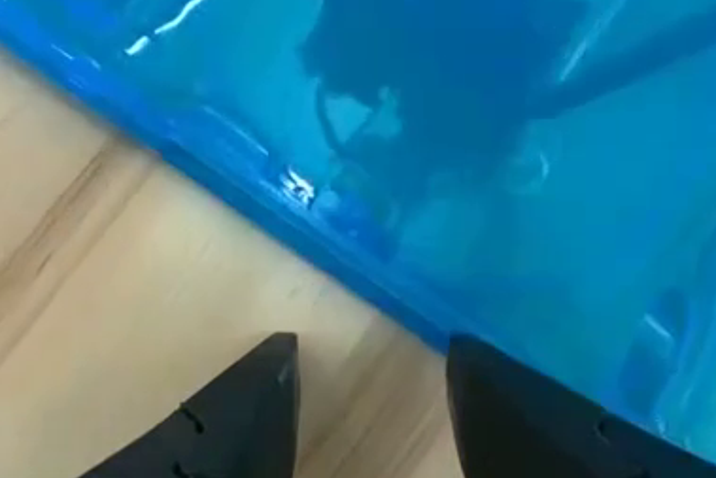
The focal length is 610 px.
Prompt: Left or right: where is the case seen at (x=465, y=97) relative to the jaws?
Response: right

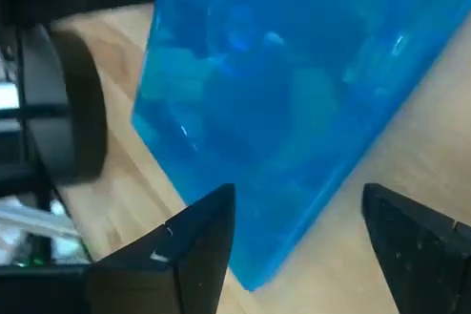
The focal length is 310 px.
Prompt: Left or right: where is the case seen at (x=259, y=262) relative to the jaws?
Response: left

